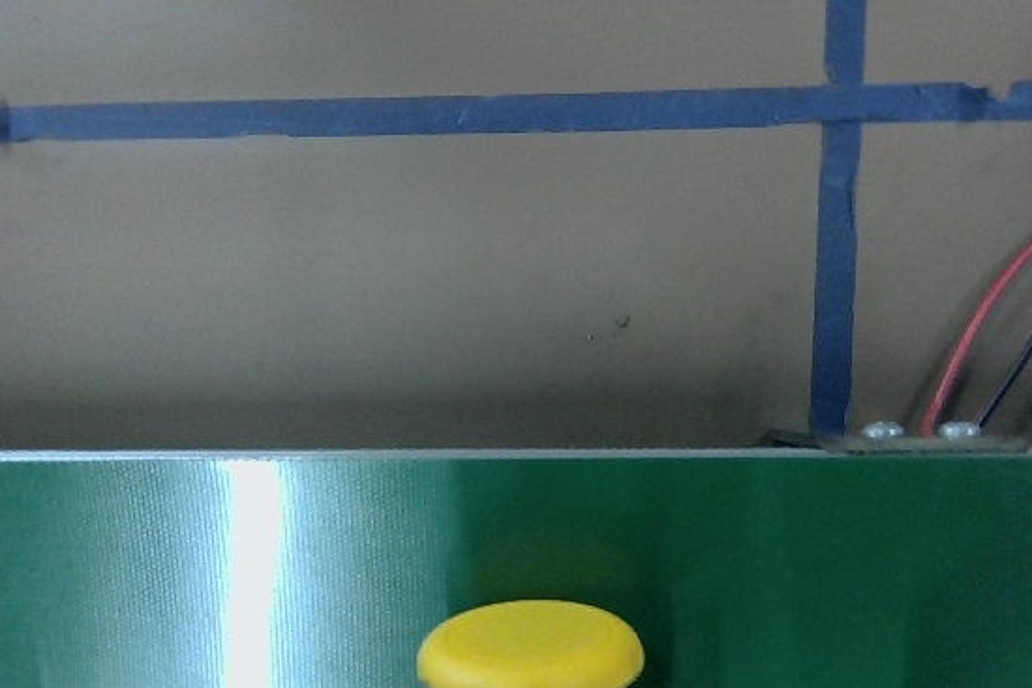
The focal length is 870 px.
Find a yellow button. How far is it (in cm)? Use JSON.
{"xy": [522, 657], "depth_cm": 15.5}
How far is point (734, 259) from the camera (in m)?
0.234
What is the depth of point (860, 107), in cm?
22.9
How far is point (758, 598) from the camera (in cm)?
17.1
